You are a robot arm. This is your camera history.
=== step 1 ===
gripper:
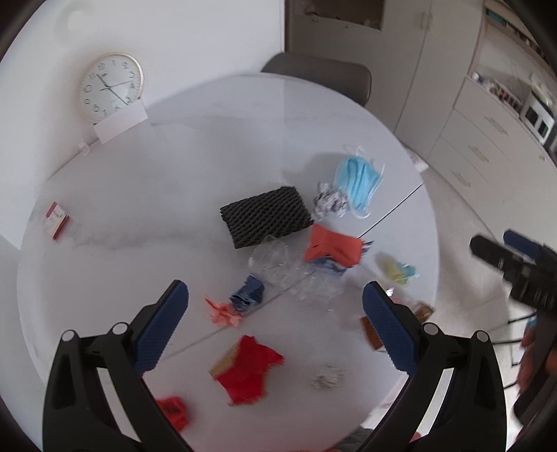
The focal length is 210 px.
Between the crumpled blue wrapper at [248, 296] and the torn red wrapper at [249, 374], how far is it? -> ~0.102 m
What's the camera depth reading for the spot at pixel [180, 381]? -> ~0.219 m
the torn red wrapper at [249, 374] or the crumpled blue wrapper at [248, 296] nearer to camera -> the torn red wrapper
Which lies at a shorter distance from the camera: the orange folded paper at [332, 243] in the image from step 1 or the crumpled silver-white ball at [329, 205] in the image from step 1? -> the orange folded paper
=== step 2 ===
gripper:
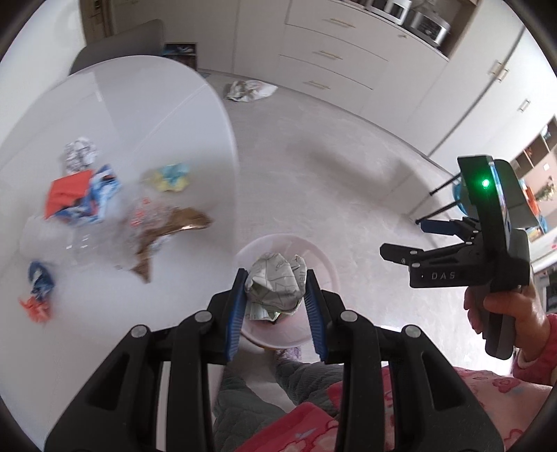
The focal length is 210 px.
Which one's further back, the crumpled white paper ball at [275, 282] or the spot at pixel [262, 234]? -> the spot at pixel [262, 234]
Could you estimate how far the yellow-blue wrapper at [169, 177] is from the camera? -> ~0.218 m
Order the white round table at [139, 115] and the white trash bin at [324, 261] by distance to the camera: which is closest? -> the white round table
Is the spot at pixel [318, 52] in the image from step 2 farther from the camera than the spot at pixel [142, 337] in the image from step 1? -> yes
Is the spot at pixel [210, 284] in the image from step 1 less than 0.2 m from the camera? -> no
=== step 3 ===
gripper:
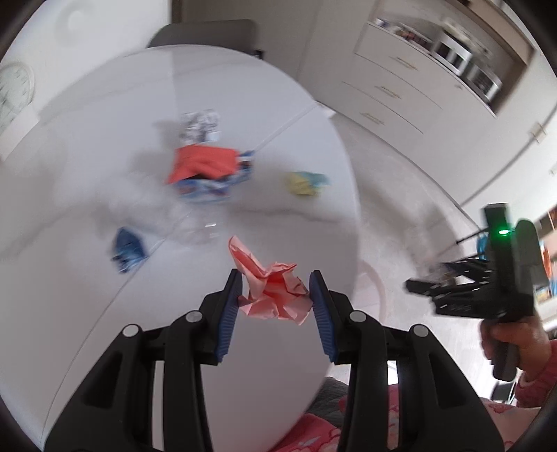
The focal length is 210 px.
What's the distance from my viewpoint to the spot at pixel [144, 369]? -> ~0.052 m
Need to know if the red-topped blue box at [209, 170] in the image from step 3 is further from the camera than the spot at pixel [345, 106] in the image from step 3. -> no
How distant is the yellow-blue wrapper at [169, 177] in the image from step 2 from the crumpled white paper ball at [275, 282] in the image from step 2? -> ~0.184 m
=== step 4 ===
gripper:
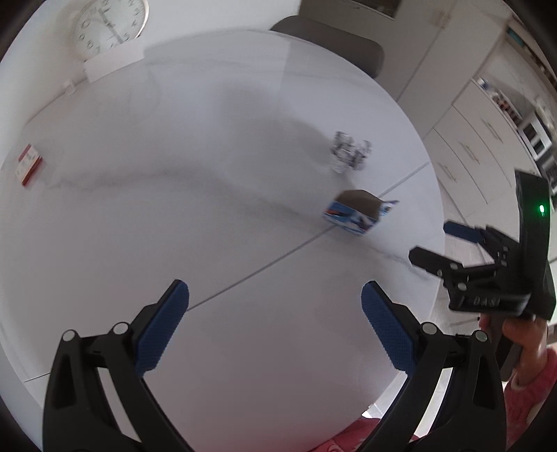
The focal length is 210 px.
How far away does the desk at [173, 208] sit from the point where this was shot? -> ~0.248 m
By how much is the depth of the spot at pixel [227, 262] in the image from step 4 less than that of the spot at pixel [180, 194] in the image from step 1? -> 0.150 m
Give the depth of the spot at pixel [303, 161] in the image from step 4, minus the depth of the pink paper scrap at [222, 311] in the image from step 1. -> 0.049 m
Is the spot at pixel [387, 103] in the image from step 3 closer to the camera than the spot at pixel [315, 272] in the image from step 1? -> no
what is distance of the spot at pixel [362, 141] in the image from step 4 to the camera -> ~0.356 m
